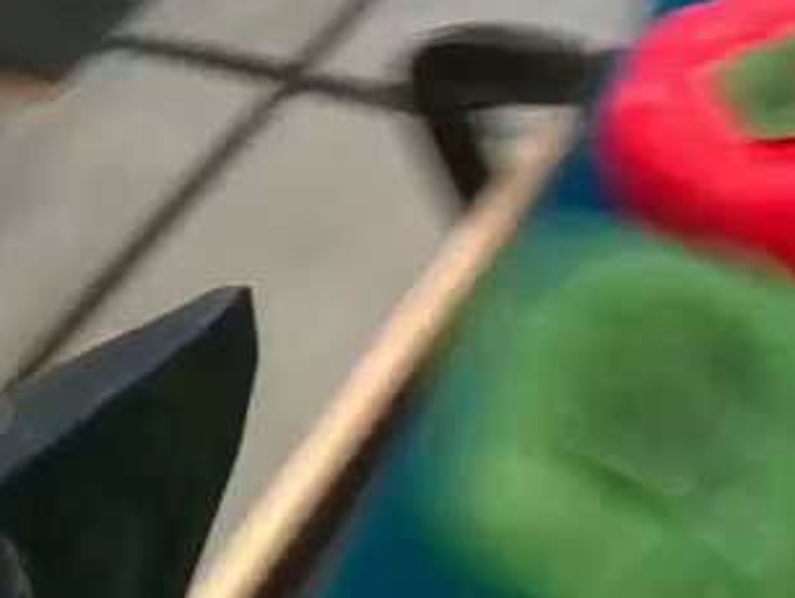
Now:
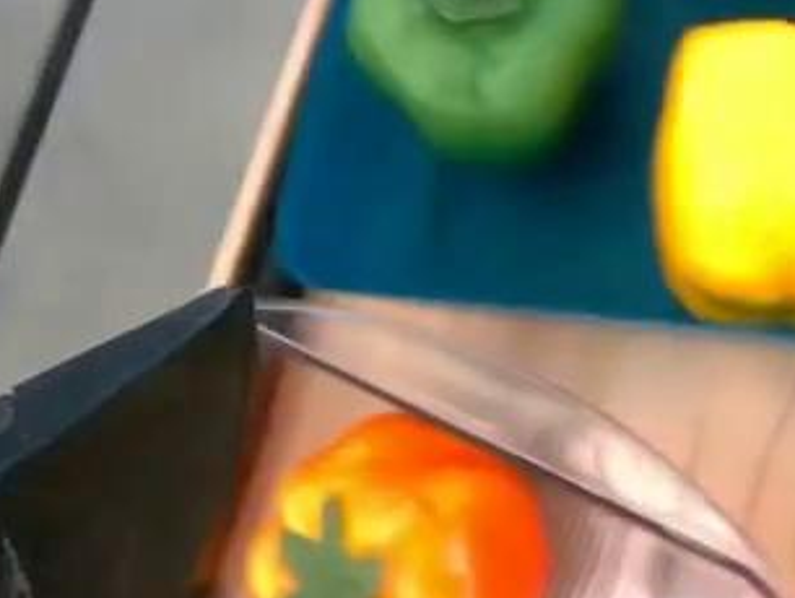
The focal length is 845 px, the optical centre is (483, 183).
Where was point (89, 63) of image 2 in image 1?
[182, 245]
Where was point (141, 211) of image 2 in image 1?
hidden
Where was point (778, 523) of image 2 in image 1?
out of view
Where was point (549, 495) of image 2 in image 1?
out of view
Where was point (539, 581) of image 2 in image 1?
out of view
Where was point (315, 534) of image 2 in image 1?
out of view
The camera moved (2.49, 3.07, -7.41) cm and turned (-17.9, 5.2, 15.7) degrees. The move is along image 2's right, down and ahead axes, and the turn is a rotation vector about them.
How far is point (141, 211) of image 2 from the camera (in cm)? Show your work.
In image 1: hidden, so can't triangulate
Estimated depth ~ 149.6 cm
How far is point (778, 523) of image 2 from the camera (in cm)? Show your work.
In image 1: out of view, so can't triangulate
Estimated depth ~ 22.7 cm
